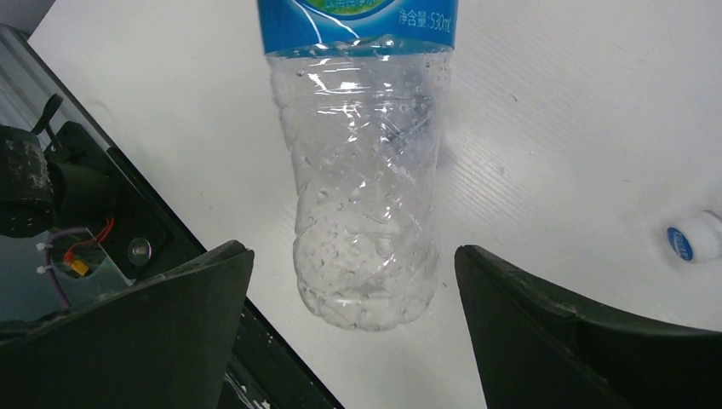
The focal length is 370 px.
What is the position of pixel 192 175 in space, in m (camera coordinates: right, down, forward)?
(-0.175, -0.029, 0.389)

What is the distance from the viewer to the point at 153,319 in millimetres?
80

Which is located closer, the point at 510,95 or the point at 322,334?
the point at 510,95

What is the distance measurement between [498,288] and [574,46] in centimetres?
28.6

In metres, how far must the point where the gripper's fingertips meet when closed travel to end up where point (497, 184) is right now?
0.204

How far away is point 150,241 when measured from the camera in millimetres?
386

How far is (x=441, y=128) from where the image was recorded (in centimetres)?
32.5

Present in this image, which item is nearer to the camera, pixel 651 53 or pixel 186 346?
pixel 186 346

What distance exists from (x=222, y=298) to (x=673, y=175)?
33.1cm

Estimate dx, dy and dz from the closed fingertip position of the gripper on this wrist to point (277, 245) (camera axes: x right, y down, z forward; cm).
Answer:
(-7.6, 2.4, 20.9)

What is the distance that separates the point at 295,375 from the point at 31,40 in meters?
0.528

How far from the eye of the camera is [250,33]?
382 mm

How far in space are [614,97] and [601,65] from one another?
0.094ft

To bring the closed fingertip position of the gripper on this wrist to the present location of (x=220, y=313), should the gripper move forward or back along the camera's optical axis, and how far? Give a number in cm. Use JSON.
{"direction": "back", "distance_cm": 3.2}

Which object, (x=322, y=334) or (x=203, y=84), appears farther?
(x=203, y=84)

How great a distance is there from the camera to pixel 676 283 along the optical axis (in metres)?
0.273

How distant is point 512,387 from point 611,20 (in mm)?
327

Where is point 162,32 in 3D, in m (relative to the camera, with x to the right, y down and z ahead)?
(-0.222, -0.192, 0.411)

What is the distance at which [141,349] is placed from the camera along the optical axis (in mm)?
76

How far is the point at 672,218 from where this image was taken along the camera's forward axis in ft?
0.906

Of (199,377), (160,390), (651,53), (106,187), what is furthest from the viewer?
(106,187)

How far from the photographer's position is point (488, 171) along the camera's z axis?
0.313m

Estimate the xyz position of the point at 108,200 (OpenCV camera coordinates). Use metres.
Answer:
(-0.266, -0.002, 0.389)

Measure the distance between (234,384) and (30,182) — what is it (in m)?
0.250

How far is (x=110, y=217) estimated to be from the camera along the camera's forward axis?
0.394 metres

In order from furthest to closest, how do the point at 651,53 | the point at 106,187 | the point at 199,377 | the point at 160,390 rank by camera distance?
the point at 106,187 > the point at 651,53 > the point at 199,377 > the point at 160,390

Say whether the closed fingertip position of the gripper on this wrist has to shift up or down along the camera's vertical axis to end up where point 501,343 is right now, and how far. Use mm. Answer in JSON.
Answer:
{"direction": "down", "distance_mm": 21}
